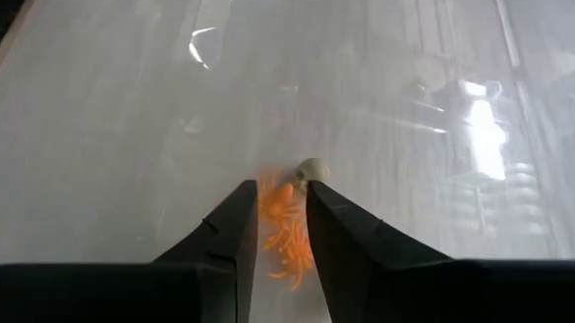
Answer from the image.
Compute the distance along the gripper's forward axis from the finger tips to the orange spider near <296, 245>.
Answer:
~1.4 cm
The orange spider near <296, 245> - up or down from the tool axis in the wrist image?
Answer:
Down
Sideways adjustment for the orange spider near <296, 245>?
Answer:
Right by 0.5 cm
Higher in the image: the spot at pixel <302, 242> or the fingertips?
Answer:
The fingertips
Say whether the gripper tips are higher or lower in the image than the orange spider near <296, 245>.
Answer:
Higher
